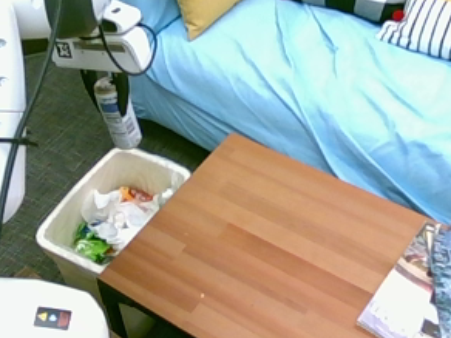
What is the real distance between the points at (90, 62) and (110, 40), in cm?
7.2
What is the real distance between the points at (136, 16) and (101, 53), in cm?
9.4
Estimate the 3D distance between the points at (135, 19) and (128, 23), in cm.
2.0
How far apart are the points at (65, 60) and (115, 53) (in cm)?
11.7
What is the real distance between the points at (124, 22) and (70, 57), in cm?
15.5
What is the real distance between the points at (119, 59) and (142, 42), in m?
0.051
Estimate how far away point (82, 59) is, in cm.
110.6
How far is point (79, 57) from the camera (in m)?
1.107
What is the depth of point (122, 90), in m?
1.131
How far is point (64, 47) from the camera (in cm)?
110.9
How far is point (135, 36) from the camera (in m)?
1.040
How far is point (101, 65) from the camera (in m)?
1.096
